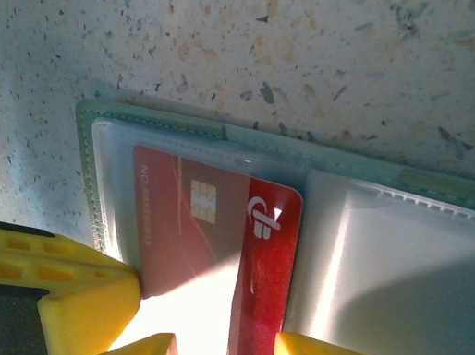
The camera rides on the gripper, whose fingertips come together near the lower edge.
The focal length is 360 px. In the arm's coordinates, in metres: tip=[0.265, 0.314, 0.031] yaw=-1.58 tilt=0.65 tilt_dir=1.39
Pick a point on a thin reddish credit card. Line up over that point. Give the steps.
Thin reddish credit card: at (203, 213)
Going straight down, the gripper lands at: (254, 324)
Gap right in the image ≈ -0.017 m
Gap up in the image ≈ 0.030 m
Image right, in the arm's axes = (cos(yaw), sin(yaw)) = (cos(-1.58), sin(-1.58)) = (-0.009, -1.000)
Image up, in the arm's axes = (-sin(yaw), cos(yaw)) = (1.000, -0.009)
Move = gap right × image right + gap up × image up = -0.017 × (-0.009, -1.000) + 0.030 × (1.000, -0.009) = (0.030, 0.017) m
New position = tip + move = (0.265, 0.314) + (0.030, 0.017) = (0.295, 0.331) m
Length of the move = √(0.030² + 0.017²) = 0.034 m
Already lined up (within 0.02 m)? 0.034 ≥ 0.02, so no
